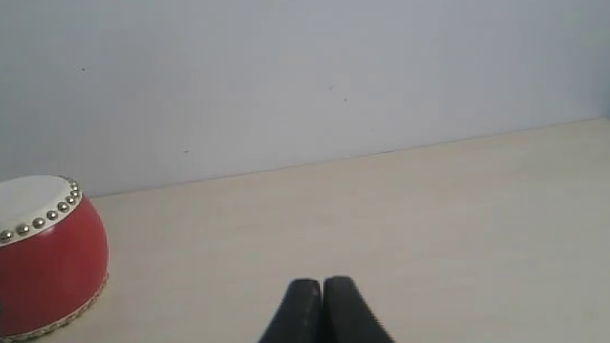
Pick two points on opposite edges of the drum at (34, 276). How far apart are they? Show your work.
Actual size: about 14.0 cm
Opposite edges: (34, 175), (34, 336)
Size in pixels = 336 - 175 = 161 px
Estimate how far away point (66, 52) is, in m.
0.604
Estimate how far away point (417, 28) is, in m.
0.635
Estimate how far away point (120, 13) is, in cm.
59.0
